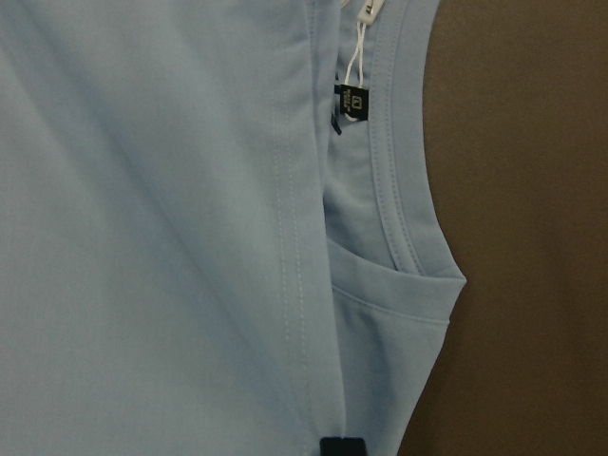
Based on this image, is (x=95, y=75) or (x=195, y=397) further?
(x=95, y=75)

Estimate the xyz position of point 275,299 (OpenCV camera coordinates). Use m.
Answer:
(-0.012, 0.029, 0.177)

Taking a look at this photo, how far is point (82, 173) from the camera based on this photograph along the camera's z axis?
20.4cm

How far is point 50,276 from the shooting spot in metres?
0.20

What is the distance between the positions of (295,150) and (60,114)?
115mm

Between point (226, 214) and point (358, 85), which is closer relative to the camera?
point (226, 214)

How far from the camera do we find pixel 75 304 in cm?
19.3

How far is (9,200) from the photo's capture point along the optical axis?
0.20 metres

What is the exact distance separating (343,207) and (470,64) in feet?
0.31

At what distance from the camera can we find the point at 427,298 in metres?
0.19

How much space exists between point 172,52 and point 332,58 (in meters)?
0.08

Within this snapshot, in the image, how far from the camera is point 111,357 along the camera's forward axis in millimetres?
188

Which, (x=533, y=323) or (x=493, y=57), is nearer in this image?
(x=533, y=323)

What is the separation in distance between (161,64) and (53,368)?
0.15 meters

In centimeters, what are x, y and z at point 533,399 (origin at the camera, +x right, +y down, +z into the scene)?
(9.4, 7.1, 18.0)

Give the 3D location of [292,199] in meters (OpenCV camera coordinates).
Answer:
(-0.006, -0.012, 0.195)

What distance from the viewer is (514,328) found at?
18.6cm

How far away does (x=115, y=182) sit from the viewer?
0.20 metres

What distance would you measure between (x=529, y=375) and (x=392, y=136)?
4.66 inches

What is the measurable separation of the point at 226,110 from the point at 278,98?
0.03 metres

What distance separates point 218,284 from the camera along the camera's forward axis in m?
0.18
